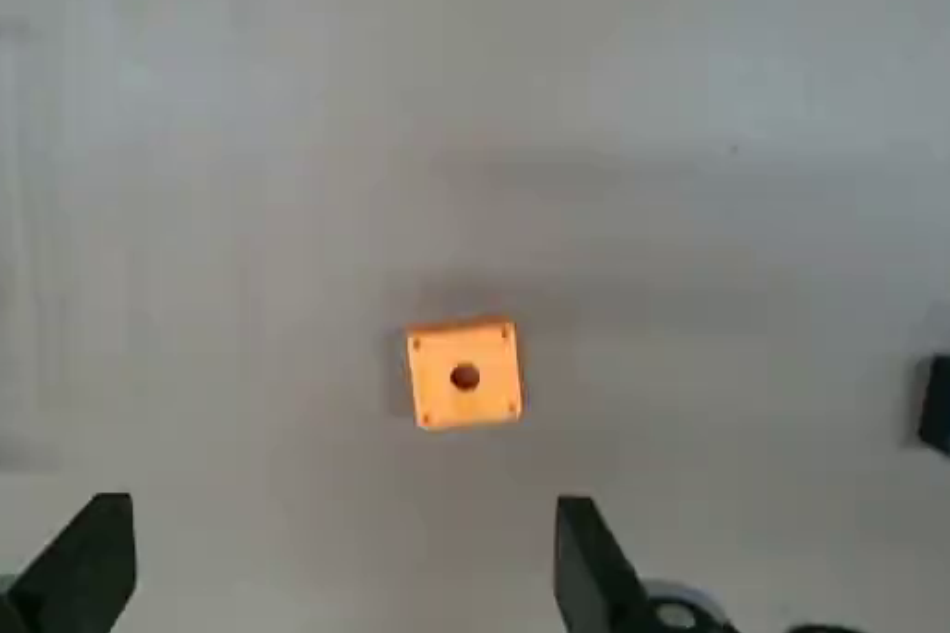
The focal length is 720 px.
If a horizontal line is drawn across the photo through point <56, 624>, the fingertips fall above it.
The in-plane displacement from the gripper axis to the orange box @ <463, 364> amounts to 5.8 cm right and 6.1 cm down.
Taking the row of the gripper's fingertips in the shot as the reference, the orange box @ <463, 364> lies above it.
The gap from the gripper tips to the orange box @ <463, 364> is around 37.0 cm.
